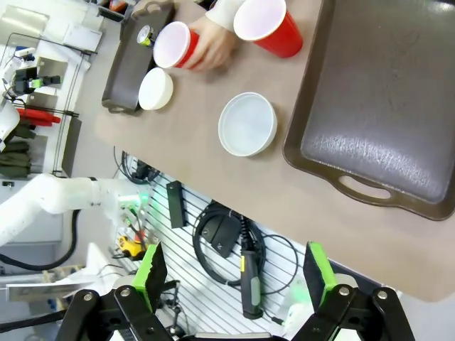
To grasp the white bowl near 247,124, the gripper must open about 11.1 centimetres.
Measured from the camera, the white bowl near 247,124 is 47.9 centimetres away.
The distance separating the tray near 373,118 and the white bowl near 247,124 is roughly 23.0 centimetres.
